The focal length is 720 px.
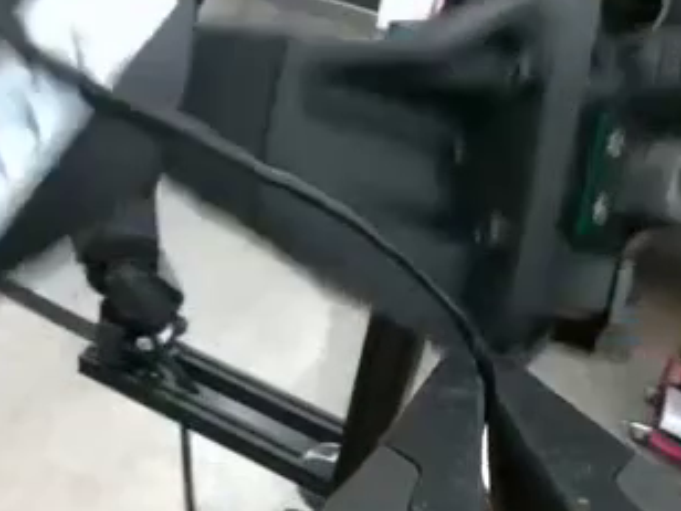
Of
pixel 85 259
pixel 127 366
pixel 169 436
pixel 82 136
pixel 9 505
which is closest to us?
pixel 82 136

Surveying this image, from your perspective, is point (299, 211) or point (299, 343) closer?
point (299, 211)

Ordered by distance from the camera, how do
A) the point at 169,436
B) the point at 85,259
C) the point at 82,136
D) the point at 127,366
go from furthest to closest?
1. the point at 169,436
2. the point at 127,366
3. the point at 85,259
4. the point at 82,136

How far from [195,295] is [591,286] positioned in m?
2.22

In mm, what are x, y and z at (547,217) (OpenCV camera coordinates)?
(30, -5, 100)

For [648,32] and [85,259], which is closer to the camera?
[648,32]

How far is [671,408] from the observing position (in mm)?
1883

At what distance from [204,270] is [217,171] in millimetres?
2364

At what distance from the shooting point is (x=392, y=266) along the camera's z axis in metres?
0.11

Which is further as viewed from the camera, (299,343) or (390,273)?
(299,343)

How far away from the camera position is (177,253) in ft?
8.21

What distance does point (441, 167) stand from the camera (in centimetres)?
11.3

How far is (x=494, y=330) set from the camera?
10.2 centimetres

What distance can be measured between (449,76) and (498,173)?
17 mm

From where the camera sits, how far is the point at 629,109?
104 mm

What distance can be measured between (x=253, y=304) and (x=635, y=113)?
2.21m

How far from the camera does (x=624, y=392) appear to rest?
6.869 feet

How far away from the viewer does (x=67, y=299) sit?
7.085 ft

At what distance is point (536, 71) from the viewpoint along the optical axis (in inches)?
3.98

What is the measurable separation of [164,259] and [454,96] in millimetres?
543

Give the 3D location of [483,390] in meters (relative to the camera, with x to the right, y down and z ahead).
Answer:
(0.019, 0.017, 0.091)

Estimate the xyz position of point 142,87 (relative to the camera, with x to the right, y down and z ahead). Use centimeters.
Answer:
(-2.2, -1.9, 8.2)

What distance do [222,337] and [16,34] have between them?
2.06 meters
